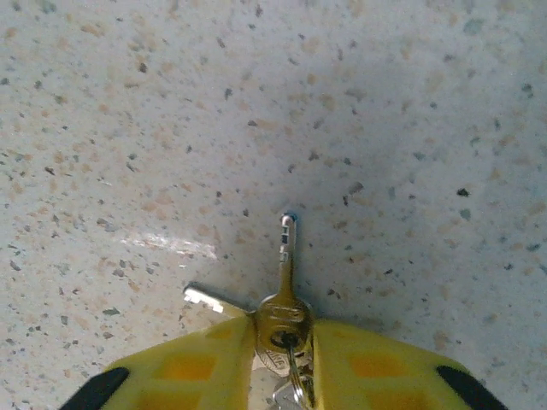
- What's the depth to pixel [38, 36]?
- 8.3 centimetres.
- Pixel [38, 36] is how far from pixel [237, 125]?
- 5.5 centimetres.
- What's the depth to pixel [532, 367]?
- 8.5 centimetres.
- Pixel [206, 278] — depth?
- 9.4 centimetres.
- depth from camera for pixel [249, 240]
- 8.8 centimetres.
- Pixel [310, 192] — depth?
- 8.2 centimetres.
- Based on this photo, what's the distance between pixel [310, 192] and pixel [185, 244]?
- 3.7 centimetres.
